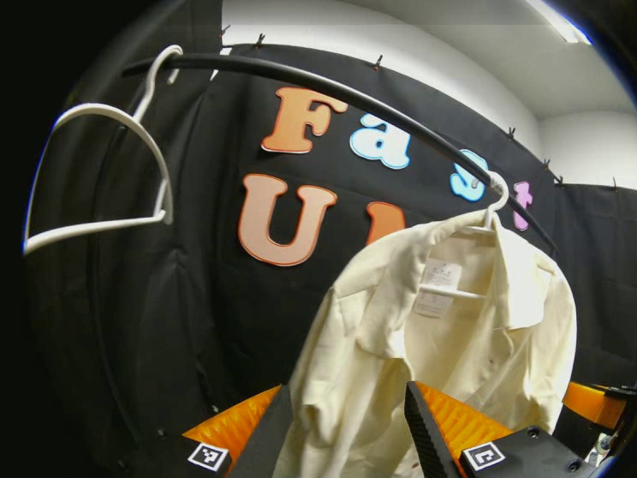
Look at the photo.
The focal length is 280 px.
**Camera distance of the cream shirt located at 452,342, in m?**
around 0.310 m

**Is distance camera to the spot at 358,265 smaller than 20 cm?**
no

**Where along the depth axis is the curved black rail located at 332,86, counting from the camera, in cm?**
around 19.8 cm

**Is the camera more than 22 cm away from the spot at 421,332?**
yes

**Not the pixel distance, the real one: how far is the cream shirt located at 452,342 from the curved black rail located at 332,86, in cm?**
around 36.6 cm

